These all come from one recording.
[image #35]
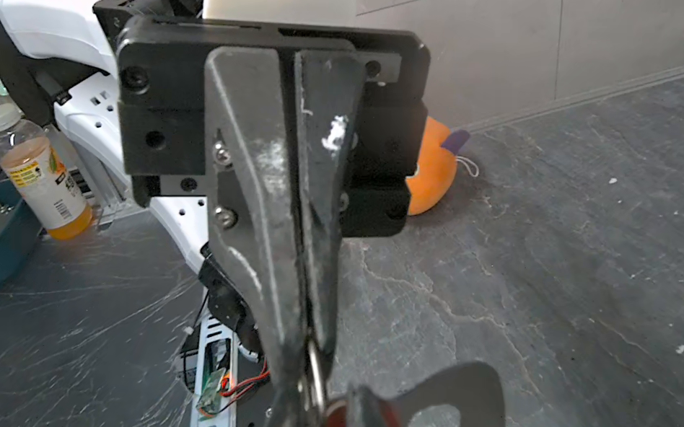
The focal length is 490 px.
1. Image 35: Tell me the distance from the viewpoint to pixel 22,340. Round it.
The camera is 61 cm from pixel 22,340.
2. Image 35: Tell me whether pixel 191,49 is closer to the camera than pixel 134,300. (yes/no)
Yes.
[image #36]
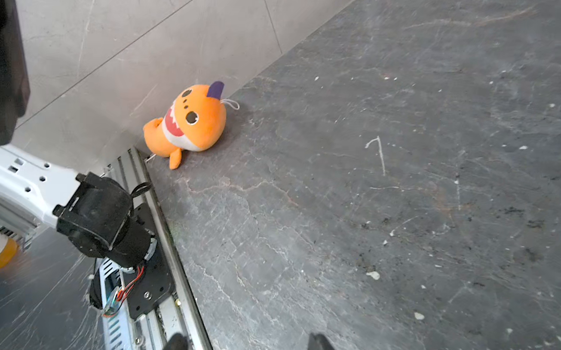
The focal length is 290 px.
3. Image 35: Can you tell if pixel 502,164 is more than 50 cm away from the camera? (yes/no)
Yes.
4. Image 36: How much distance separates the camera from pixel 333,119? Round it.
Depth: 49 cm.
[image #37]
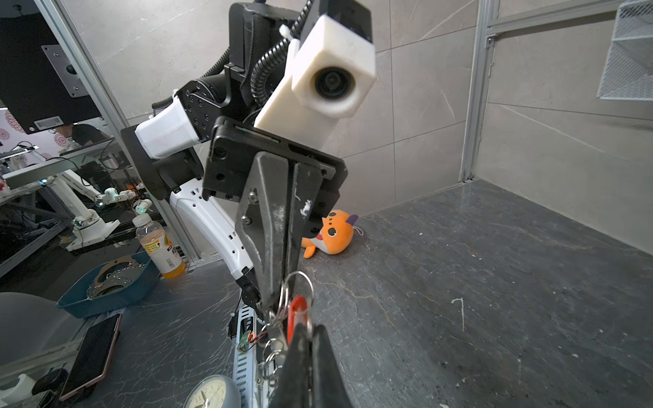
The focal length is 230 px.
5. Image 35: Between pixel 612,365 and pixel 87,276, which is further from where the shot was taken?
It's pixel 87,276.
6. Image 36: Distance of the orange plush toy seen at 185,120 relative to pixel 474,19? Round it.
My estimate is 51 cm.
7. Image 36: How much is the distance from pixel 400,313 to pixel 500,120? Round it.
I get 26 cm.
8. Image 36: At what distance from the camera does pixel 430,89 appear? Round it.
That's 46 cm.
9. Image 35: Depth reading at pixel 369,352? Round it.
51 cm or so.
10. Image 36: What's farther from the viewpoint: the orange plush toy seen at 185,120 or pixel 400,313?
The orange plush toy seen at 185,120 is the farther one.
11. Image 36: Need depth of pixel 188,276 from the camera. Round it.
Around 39 cm.
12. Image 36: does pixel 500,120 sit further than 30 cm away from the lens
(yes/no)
Yes.
